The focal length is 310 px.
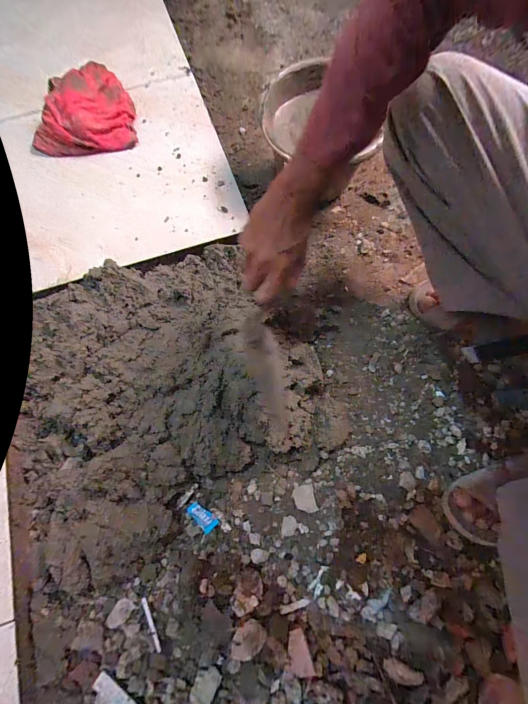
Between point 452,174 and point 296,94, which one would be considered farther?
point 296,94

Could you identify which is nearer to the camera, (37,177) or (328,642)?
(328,642)

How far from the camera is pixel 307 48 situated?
91.3 centimetres

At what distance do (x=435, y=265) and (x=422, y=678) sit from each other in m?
0.586

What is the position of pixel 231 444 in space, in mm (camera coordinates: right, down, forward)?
(-49, 140, 468)

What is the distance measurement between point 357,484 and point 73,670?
0.471 meters

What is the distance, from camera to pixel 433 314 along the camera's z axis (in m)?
0.582

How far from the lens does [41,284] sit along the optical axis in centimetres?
58.2

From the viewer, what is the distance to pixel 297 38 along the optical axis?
0.907m

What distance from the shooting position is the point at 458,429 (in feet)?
1.720

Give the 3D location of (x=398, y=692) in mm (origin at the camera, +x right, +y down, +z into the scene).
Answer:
(179, 453, 409)

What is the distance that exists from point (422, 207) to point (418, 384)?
0.291 meters

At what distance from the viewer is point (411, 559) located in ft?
1.517

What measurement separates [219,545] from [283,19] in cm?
139.5

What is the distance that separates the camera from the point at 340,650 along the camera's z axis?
16.64 inches

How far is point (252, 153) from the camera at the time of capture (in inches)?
29.72

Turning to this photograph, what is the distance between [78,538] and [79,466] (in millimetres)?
109

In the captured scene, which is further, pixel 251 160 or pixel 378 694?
pixel 251 160

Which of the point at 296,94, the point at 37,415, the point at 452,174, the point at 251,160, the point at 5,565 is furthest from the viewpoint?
the point at 251,160

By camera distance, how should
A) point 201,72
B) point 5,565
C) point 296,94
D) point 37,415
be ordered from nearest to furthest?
point 5,565
point 37,415
point 296,94
point 201,72

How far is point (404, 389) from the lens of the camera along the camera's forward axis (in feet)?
1.801

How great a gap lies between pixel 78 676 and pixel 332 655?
0.346 m

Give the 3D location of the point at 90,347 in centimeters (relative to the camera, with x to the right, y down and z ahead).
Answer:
(-30.6, -0.9, 54.2)
